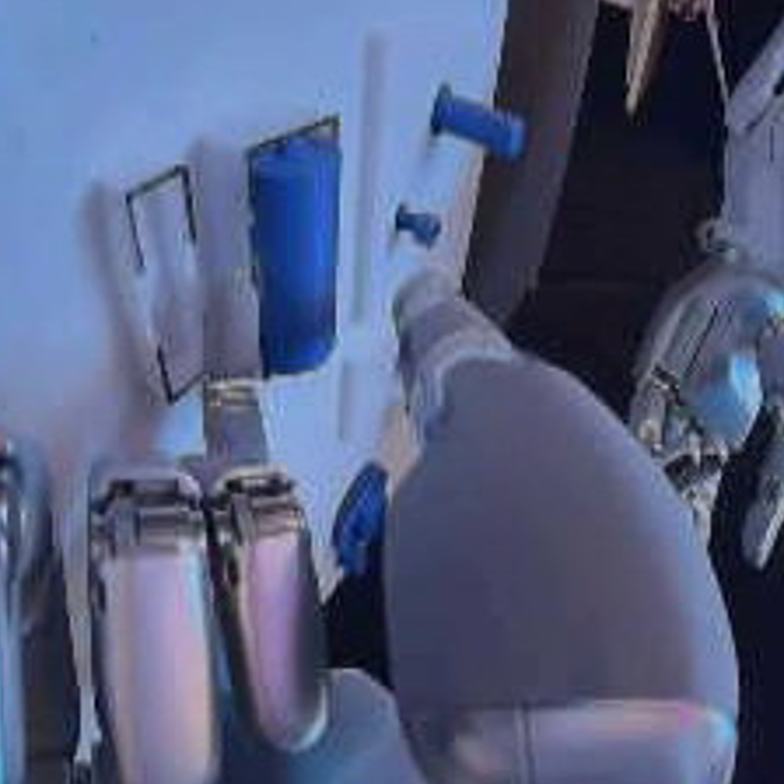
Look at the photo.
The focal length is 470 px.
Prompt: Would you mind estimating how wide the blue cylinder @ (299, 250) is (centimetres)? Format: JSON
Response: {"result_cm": 2.7}

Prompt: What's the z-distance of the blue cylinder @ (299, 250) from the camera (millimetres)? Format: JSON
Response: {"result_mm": 136}

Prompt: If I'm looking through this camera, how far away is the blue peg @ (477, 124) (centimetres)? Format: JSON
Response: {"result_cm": 20.1}

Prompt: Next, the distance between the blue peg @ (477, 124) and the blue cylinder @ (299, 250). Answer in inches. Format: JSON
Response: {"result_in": 4.8}

